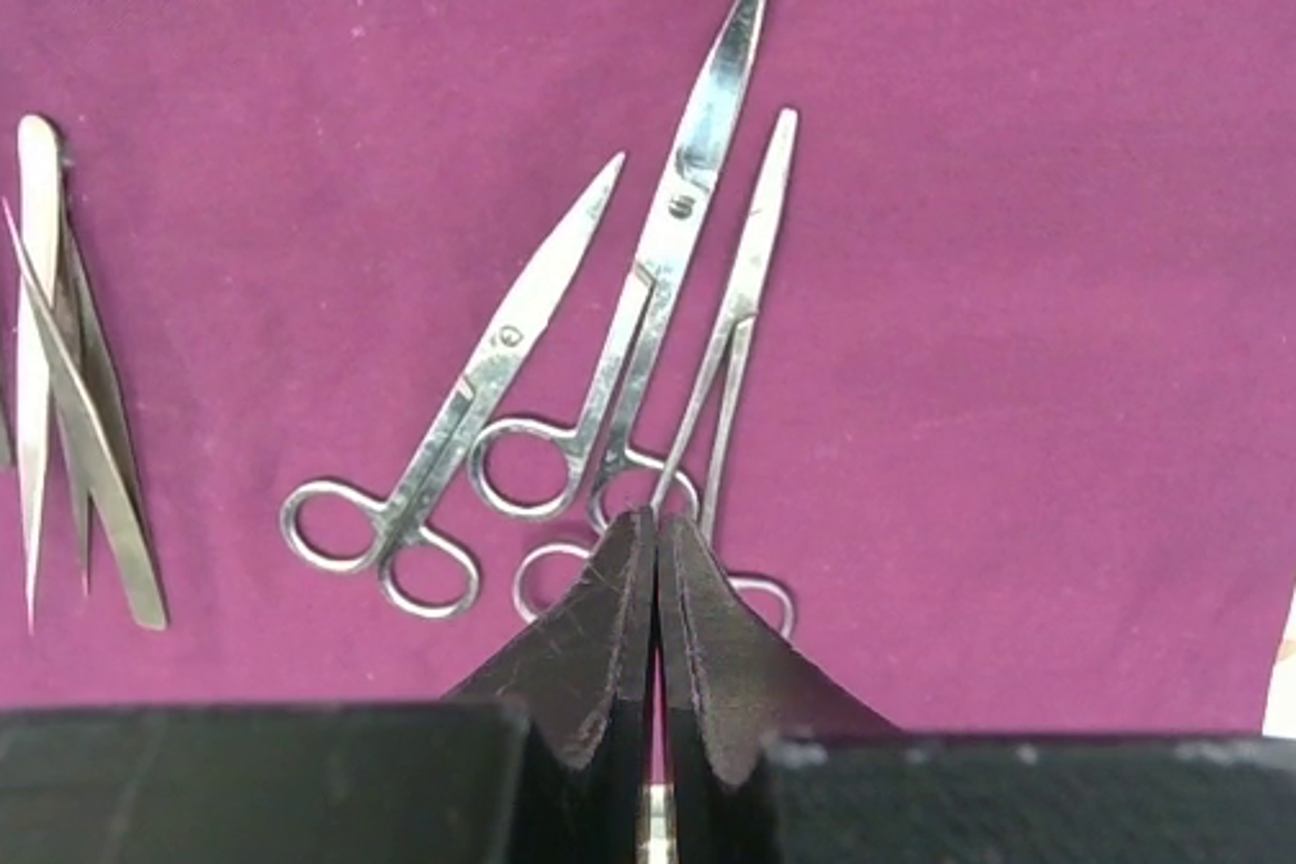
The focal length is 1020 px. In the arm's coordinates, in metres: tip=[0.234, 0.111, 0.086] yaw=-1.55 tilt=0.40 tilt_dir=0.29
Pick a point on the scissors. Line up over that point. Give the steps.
Scissors: pixel (397, 520)
Where the gripper would land: (701, 328)
Offset right in the picture ≈ -0.075 m
Offset up in the picture ≈ -0.055 m
Picture right, in the arm's axes = (cos(yaw), sin(yaw)) = (cos(-1.55), sin(-1.55)) = (0.021, -1.000)
Picture up, in the arm's axes = (-sin(yaw), cos(yaw)) = (1.000, 0.021)
Move = offset right × picture right + offset up × picture up = -0.075 × (0.021, -1.000) + (-0.055) × (1.000, 0.021) = (-0.057, 0.074) m
Target = tip + move = (0.234, 0.111) + (-0.057, 0.074) = (0.177, 0.185) m
Distance to move = √((-0.057)² + 0.074²) = 0.093 m
Lined up to begin with (within 0.02 m)? 0.093 ≥ 0.02, so no
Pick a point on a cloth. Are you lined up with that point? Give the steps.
Cloth: pixel (1094, 45)
Where the gripper would land: (701, 328)
Offset right in the picture ≈ 0.070 m
Offset up in the picture ≈ 0.060 m
Picture right, in the arm's axes = (cos(yaw), sin(yaw)) = (cos(-1.55), sin(-1.55)) = (0.021, -1.000)
Picture up, in the arm's axes = (-sin(yaw), cos(yaw)) = (1.000, 0.021)
Move = offset right × picture right + offset up × picture up = 0.070 × (0.021, -1.000) + 0.060 × (1.000, 0.021) = (0.061, -0.069) m
Target = tip + move = (0.234, 0.111) + (0.061, -0.069) = (0.295, 0.042) m
Distance to move = √(0.061² + (-0.069)²) = 0.092 m
Lined up (within 0.02 m)? 0.092 ≥ 0.02, so no
